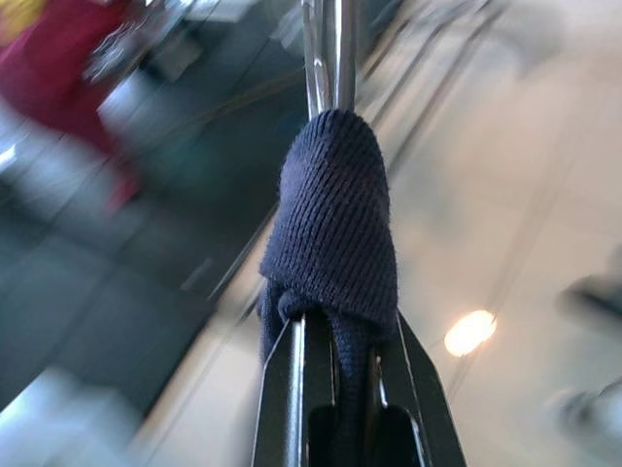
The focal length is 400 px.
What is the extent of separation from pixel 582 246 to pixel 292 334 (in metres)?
0.99

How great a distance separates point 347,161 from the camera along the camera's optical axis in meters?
0.08

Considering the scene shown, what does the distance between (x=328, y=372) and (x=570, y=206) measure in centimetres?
103.5

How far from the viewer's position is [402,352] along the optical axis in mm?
73

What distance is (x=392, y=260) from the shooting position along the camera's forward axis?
8.0cm

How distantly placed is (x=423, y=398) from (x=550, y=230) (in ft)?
3.27

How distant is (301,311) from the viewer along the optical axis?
7.8 centimetres

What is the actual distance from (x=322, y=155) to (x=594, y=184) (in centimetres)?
105.4

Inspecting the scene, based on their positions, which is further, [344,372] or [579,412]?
[579,412]

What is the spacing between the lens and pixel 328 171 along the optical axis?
8.0 cm

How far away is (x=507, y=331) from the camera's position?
86.1cm

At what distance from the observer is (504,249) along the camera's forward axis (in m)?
0.93

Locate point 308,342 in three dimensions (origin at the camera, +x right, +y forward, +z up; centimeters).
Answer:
(-0.1, 7.3, -2.0)

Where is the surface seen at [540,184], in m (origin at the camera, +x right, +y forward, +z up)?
(0.559, 0.963, 0.118)

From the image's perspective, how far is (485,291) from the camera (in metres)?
0.91

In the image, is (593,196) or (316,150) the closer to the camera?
(316,150)

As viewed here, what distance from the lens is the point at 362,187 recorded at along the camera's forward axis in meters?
0.08

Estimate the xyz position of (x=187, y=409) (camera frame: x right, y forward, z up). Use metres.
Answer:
(-0.354, 1.113, -0.498)

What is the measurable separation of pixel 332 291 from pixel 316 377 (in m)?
0.01

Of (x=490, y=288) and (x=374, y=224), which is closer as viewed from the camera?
(x=374, y=224)
